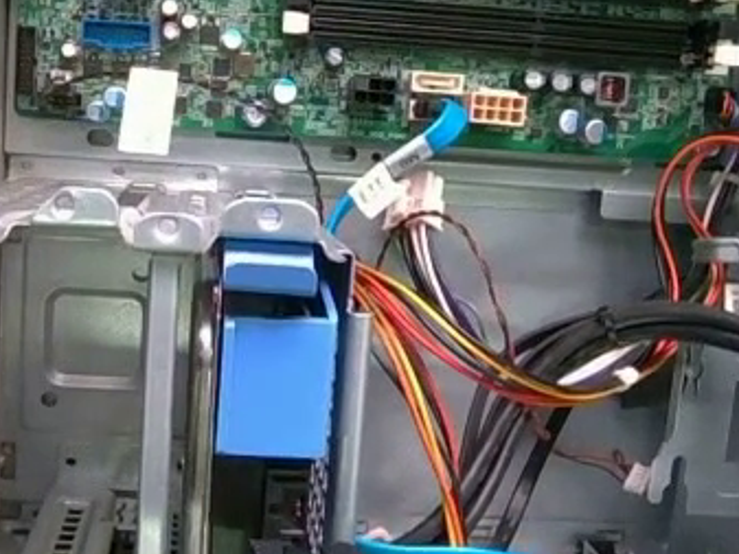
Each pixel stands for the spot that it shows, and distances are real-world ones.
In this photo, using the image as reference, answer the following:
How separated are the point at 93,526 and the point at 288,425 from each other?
0.497ft

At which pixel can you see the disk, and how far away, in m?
(270,364), 0.157 m

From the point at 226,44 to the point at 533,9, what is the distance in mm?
102

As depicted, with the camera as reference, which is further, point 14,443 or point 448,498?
point 14,443

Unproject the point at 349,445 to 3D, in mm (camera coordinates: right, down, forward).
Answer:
(-4, 33, 173)

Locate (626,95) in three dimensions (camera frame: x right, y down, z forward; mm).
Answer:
(84, -61, 301)

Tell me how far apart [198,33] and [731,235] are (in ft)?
0.61

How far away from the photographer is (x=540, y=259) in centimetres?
32.5

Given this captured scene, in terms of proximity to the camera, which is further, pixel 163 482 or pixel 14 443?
pixel 14 443

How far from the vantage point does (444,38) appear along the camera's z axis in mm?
288

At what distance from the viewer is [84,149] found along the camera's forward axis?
284 mm

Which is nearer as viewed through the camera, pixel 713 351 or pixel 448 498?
pixel 448 498

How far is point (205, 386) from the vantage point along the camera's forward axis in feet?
0.53

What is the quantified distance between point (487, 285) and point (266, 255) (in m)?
0.18

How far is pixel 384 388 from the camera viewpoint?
1.066 ft

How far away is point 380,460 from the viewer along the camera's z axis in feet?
1.08

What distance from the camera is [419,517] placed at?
13.10 inches

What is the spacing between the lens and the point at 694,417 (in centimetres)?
28.5
